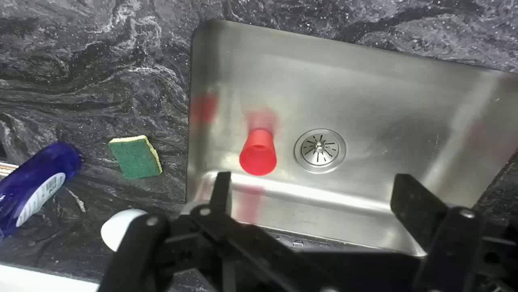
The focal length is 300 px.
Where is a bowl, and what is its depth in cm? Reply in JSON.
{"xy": [116, 229], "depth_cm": 59.7}
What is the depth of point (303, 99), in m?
0.614
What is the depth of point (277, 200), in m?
0.713
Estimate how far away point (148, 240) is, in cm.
9.7
